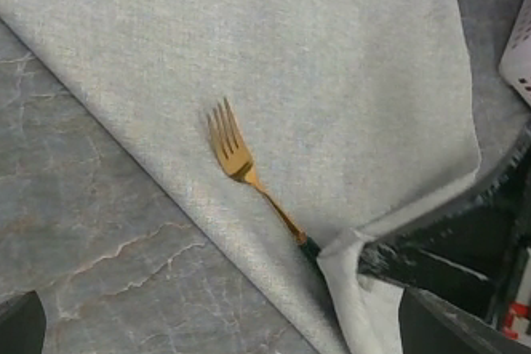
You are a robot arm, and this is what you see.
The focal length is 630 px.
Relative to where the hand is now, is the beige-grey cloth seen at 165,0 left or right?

left

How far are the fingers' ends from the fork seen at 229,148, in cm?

25.8 cm

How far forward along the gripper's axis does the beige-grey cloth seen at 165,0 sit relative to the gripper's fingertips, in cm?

27.7 cm

